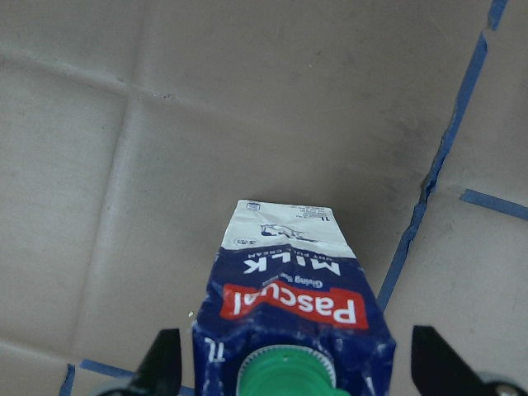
Question: How far left or right should I steer the arm to line up with the green cap at (285, 371) in mm? Use a full sentence.
Answer: The TCP must translate sideways to align with the green cap at (285, 371), by 6 mm to the left.

